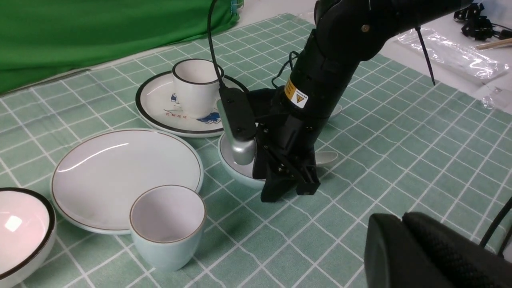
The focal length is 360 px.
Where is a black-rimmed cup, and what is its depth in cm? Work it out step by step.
Pixel: (196, 90)
Opposite edges: (193, 59), (199, 118)
Span in pixels = sqrt((199 - 193)**2 + (118 - 59)**2) = 59 px
Actual span ~ 9.4 cm
Depth = focal length * actual span / span in pixels = 360 * 9.4 / 59 = 57.4 cm
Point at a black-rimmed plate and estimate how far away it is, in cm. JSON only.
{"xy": [156, 104], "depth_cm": 59.7}
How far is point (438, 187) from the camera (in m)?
0.538
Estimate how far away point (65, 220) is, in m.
0.416
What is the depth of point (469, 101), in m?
0.744
